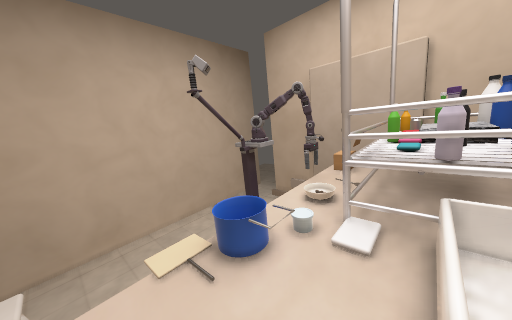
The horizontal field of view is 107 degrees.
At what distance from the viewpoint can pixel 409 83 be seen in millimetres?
1605

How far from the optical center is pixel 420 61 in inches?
60.38

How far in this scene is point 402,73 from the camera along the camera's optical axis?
1.621m

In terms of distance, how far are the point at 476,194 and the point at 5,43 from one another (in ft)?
9.731

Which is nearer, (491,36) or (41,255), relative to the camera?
(491,36)

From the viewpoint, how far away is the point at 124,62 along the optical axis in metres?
1.896

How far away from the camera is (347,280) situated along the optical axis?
0.467 m

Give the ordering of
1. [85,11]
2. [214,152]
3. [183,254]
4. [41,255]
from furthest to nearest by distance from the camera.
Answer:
1. [214,152]
2. [85,11]
3. [41,255]
4. [183,254]

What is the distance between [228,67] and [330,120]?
1.718 m

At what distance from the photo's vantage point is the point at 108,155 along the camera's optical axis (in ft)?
6.054

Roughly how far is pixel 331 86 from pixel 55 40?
247.0cm

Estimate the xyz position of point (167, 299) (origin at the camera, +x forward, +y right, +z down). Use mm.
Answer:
(464, -215, 338)

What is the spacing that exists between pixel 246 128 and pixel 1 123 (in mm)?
2487

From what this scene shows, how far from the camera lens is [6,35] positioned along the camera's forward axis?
1370 mm

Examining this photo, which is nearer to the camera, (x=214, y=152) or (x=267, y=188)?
(x=214, y=152)

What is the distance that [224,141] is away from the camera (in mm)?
2873

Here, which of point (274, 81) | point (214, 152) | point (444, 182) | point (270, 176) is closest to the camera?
point (444, 182)

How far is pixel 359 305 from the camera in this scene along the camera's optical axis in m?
0.404

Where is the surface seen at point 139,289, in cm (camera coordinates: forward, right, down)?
(50.2, -30.6, 34.0)

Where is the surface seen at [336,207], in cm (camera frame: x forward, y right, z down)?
(83.8, 35.2, 20.8)

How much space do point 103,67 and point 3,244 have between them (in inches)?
62.69

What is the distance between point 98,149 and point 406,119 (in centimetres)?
251.2
